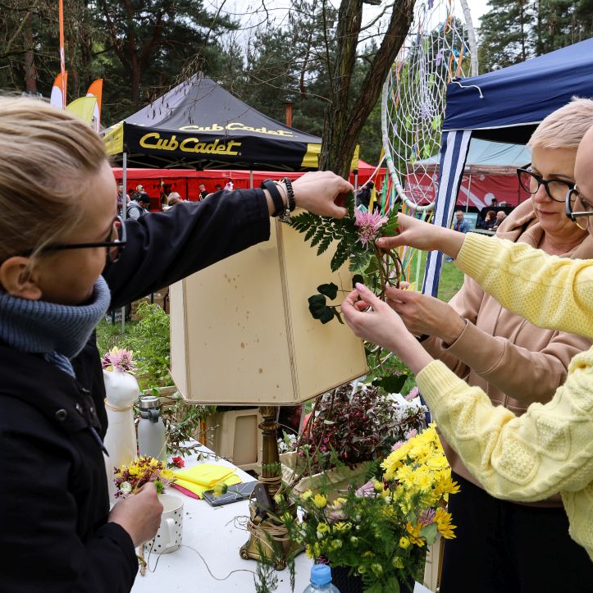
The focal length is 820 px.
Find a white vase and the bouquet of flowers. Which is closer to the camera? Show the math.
White vase: at (119, 422), depth ≈ 161.3 cm
Bouquet of flowers: at (382, 521), depth ≈ 120.1 cm
Comparison: 120.1 < 161.3
Answer: bouquet of flowers
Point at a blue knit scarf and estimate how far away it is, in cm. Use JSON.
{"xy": [28, 316], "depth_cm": 93.6}
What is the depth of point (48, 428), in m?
0.922
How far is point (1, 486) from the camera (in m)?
0.863
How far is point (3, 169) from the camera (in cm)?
88.4
